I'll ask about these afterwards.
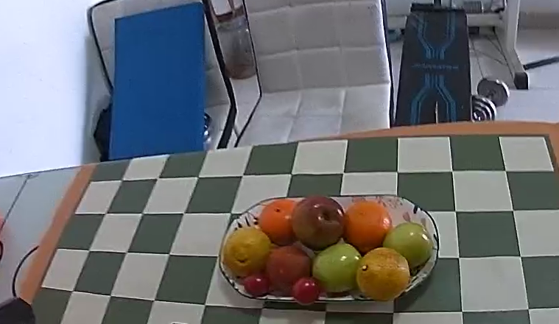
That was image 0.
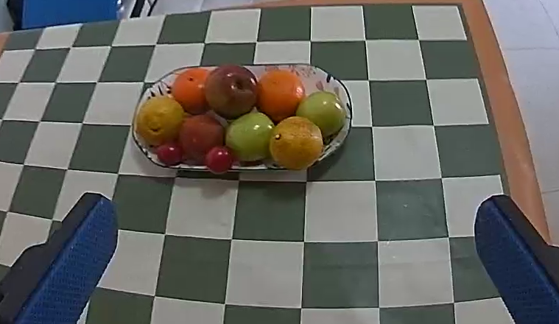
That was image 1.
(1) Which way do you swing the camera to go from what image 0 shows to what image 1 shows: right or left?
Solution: Right.
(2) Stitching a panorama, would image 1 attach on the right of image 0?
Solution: Yes.
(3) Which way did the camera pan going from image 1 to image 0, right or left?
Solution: Left.
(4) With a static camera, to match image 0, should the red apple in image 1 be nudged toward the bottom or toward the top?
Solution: Toward the bottom.
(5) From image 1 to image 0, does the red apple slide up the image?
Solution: No.
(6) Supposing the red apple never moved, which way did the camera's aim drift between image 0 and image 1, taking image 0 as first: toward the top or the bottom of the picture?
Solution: The bottom.
